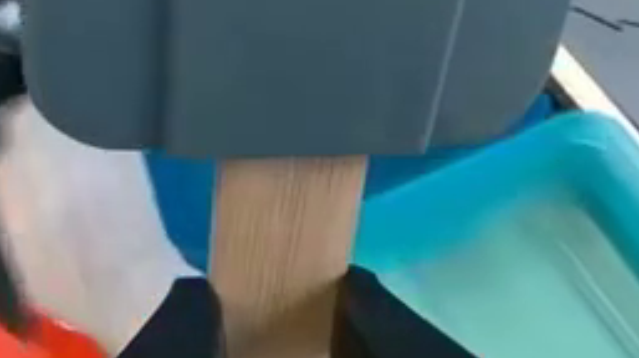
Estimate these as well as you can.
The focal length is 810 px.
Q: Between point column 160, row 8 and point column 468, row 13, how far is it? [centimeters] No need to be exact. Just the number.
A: 3
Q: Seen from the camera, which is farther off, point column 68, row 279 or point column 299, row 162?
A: point column 68, row 279
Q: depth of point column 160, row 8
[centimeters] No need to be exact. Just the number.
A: 8
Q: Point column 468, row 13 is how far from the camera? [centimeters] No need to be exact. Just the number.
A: 9
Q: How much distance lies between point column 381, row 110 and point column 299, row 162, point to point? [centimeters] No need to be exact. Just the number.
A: 1
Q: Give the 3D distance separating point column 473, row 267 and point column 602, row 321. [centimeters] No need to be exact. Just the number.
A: 6
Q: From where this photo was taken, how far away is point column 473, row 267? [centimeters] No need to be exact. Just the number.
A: 41
